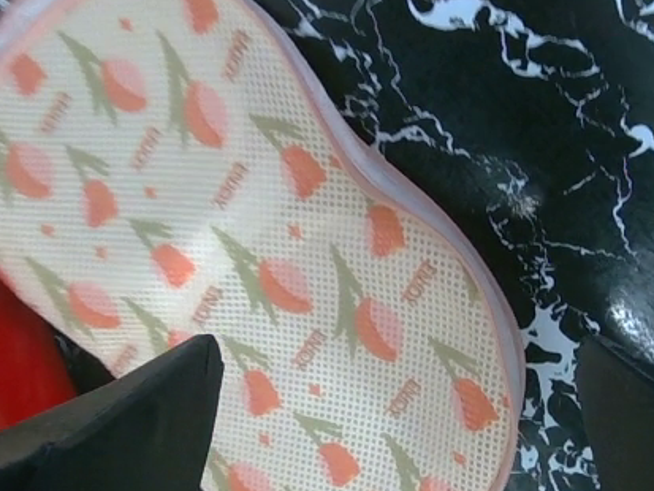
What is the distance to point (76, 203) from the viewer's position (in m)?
0.31

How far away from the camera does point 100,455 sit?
94 millimetres

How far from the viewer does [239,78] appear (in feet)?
0.87

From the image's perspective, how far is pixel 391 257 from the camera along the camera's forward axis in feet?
0.83

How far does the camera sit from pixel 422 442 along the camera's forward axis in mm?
261

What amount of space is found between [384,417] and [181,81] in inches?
6.77

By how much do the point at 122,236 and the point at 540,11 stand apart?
214 mm

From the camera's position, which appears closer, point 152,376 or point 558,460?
point 152,376

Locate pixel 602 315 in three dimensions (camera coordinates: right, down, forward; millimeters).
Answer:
(123, 31, 265)

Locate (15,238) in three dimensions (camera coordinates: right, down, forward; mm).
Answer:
(-149, -3, 317)

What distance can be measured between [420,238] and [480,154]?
0.06 metres

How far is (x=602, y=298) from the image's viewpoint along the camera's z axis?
0.26 m

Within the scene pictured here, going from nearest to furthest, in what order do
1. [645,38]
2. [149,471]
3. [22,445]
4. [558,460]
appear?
1. [22,445]
2. [149,471]
3. [645,38]
4. [558,460]

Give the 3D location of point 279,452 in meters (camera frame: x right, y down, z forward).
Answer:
(-0.022, 0.097, 0.293)

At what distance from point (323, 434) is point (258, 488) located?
0.05 m

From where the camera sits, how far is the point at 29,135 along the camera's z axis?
0.32 metres

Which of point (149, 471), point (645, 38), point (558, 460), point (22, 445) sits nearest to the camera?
point (22, 445)

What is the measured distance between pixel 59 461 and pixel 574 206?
23.6cm

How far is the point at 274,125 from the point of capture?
0.27 meters

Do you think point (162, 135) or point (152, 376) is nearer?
point (152, 376)

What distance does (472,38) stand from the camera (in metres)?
0.27

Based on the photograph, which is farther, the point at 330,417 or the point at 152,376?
the point at 330,417

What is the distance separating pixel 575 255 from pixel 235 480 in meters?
0.20
